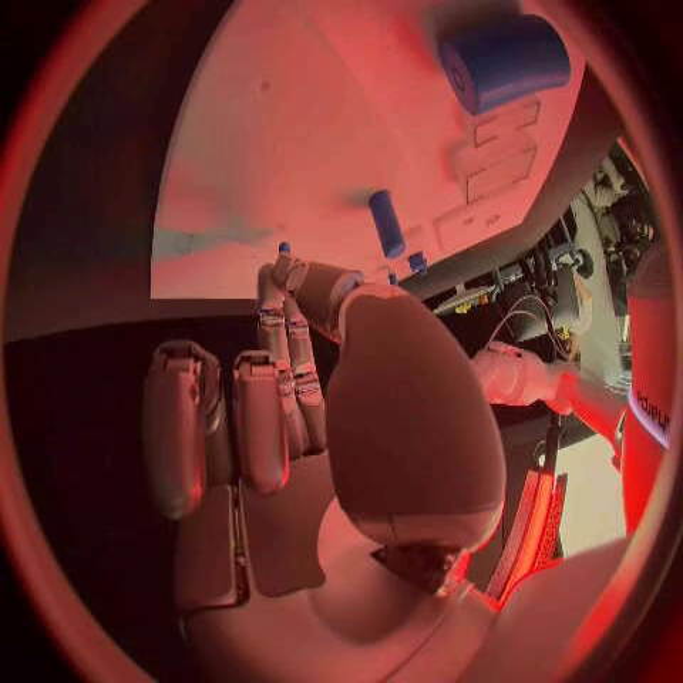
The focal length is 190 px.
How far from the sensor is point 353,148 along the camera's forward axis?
0.091 meters

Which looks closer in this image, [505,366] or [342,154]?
[342,154]

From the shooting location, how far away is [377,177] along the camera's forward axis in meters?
0.116

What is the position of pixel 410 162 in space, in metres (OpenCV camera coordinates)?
(0.052, -0.101, 0.107)

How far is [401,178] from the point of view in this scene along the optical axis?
0.121 m

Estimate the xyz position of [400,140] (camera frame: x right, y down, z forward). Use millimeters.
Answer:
(39, -100, 89)

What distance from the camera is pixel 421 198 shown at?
146 mm

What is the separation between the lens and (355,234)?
17.8 centimetres

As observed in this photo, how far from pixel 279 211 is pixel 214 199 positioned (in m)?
0.047

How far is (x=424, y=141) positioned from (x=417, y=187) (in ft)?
0.139

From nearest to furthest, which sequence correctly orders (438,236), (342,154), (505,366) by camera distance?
(342,154)
(438,236)
(505,366)

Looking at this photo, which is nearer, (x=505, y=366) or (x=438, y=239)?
(x=438, y=239)

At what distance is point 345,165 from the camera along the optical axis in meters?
0.102

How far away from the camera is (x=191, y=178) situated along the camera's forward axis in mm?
69

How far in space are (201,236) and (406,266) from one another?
286 mm

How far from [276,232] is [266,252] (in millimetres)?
26

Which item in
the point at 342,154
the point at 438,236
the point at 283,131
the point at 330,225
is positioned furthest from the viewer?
the point at 438,236

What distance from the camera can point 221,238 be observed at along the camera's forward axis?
0.394ft

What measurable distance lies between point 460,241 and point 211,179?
12.40 inches

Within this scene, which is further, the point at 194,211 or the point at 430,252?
the point at 430,252

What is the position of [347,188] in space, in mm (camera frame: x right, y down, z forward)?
(8, -88, 121)

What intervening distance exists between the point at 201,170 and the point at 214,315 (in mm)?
232

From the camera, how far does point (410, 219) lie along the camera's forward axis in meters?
0.174
